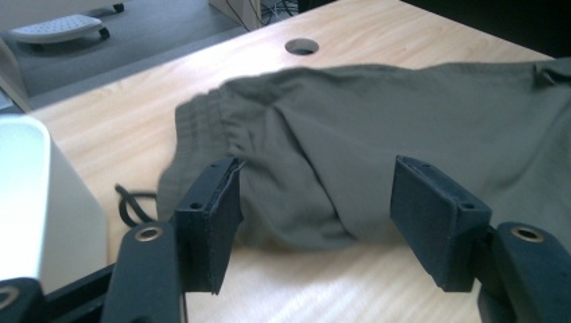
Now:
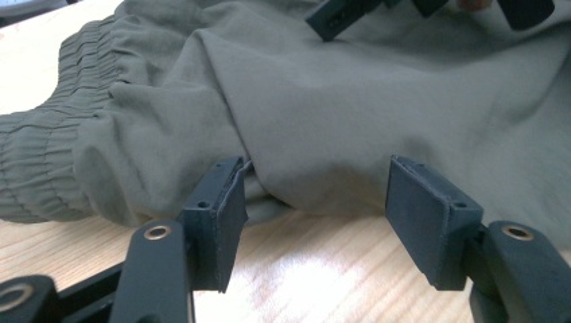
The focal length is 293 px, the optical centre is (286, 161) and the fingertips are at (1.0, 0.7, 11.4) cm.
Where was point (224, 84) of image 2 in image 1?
[304, 146]
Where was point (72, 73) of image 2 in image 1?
[188, 134]
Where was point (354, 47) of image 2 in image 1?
[391, 122]
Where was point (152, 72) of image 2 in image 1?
[251, 136]
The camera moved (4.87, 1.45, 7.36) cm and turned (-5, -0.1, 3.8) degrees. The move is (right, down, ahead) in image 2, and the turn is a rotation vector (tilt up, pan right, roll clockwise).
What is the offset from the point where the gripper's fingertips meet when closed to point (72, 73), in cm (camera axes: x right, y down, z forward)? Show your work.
Match in image 1: (188, 134)
Lens distortion: small
Without the rotation = (188, 134) rotated by (5, 0.1, -3.8) degrees = (185, 115)
Shift in x = 185 - 72 = 113 px
Pixels from centre = 185 - 286 = -101 px
Depth = (focal length · move right - pixels from centre · move ahead) / shift = (293 · 4.87 - (-101) · 7.36) / 113 = (1426.91 - (-743.36)) / 113 = 2170.27 / 113 = 19.2 cm
Right of the camera ≈ -14.2 cm
Down from the camera ≈ -5.8 cm
From the fingertips = (right, down, depth) - fingertips = (-14.2, -5.8, 19.2) - (1.0, 0.7, 11.4) = (-15.2, -6.5, 7.8) cm
Is that point where the fingertips would close? no
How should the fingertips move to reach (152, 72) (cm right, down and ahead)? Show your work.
Match in image 1: (251, 136)
Lens distortion: small
Without the rotation = (251, 136) rotated by (5, 0.1, -3.8) degrees = (249, 112)
Shift in x = 249 - 152 = 97 px
Pixels from centre = 249 - 286 = -37 px
Depth = (focal length · move right - pixels from centre · move ahead) / shift = (293 · 4.87 - (-37) · 7.36) / 97 = (1426.91 - (-272.32)) / 97 = 1699.23 / 97 = 17.5 cm
Right of the camera = (x - centre x) · depth / focal length = (152 - 286) · 17.5 / 293 = -8.0 cm
Down from the camera = (y - centre y) · depth / focal length = (72 - 161) · 17.5 / 293 = -5.3 cm
From the fingertips = (right, down, depth) - fingertips = (-8.0, -5.3, 17.5) - (1.0, 0.7, 11.4) = (-9.0, -6.0, 6.1) cm
Is that point where the fingertips would close? no
